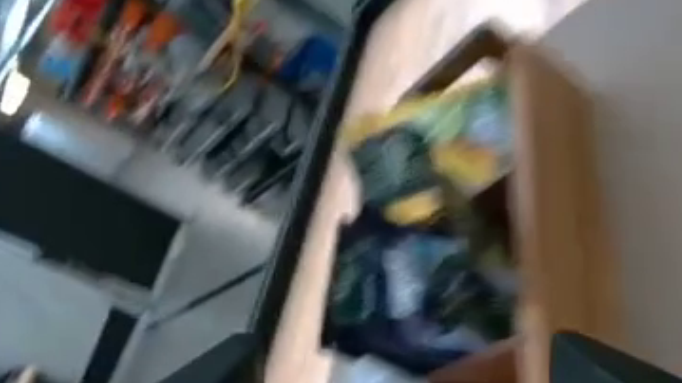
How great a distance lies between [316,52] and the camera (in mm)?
3466

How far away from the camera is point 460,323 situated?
0.227 m

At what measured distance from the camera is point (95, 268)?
174.99 inches

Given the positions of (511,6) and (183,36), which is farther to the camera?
(183,36)

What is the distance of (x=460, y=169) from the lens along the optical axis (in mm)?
272

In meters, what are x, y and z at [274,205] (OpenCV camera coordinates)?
(-0.381, 0.089, 3.561)

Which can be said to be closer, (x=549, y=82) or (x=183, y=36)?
(x=549, y=82)

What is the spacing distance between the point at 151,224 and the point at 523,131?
477.2 cm

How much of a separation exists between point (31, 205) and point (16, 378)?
2.313 m

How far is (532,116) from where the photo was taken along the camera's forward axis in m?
0.253

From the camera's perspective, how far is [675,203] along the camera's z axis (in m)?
0.224

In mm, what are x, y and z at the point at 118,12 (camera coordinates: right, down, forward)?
(-959, -767, 2765)

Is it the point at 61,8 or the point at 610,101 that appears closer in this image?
the point at 610,101

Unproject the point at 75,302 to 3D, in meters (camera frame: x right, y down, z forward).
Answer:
(-1.878, 0.789, 4.318)

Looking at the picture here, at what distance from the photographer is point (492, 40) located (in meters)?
0.286

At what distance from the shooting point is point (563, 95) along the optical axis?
281 mm

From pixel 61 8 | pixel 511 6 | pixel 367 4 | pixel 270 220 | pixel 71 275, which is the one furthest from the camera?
pixel 71 275

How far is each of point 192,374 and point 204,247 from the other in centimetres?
443.3

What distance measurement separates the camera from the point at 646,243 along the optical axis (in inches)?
8.88

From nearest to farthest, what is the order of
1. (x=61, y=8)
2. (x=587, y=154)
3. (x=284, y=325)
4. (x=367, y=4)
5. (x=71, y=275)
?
1. (x=587, y=154)
2. (x=284, y=325)
3. (x=367, y=4)
4. (x=61, y=8)
5. (x=71, y=275)

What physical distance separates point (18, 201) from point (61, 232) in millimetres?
352

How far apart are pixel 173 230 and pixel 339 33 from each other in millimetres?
2474

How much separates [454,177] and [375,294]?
7.0 centimetres
